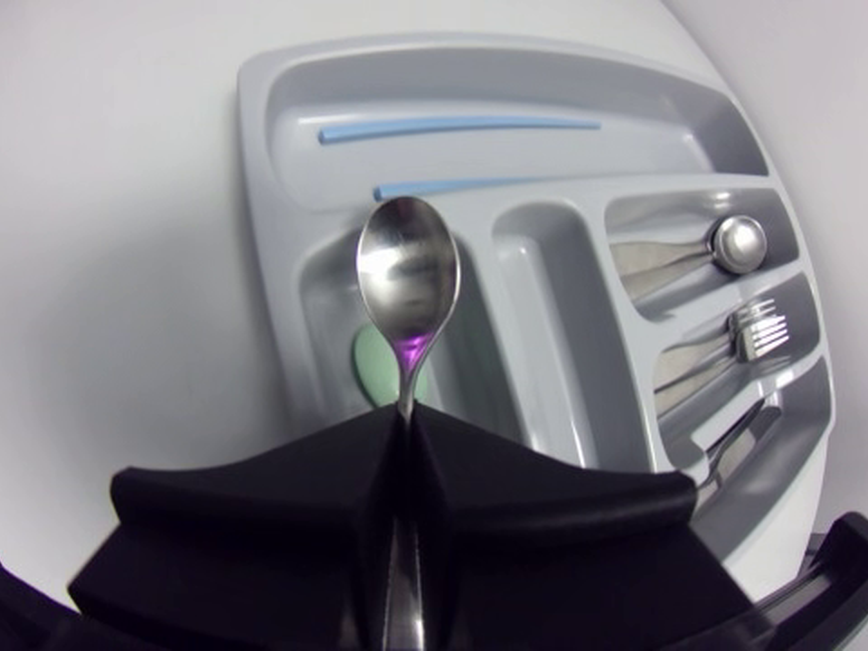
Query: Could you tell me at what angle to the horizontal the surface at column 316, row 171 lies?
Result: Roughly 1°.
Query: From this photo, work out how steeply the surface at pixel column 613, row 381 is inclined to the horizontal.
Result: Roughly 76°.
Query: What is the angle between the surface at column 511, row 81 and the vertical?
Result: Roughly 8°.
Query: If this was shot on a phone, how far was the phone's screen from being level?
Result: Roughly 22°.
